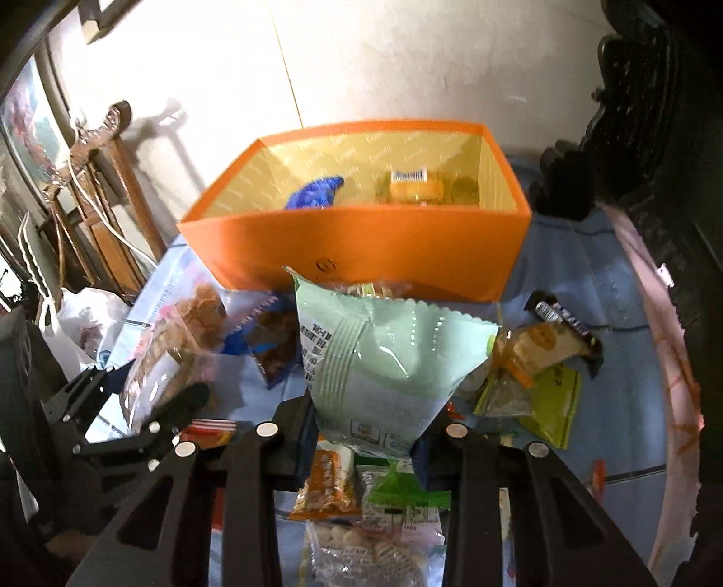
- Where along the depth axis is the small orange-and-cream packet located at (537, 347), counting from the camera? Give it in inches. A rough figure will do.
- It's roughly 7 in from the lens.
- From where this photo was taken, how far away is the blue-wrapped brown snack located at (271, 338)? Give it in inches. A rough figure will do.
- Depth: 9 in.
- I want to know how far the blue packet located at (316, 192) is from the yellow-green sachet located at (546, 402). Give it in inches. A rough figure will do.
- It comes to 14 in.
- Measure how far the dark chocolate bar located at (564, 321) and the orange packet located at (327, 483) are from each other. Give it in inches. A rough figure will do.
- The distance is about 10 in.
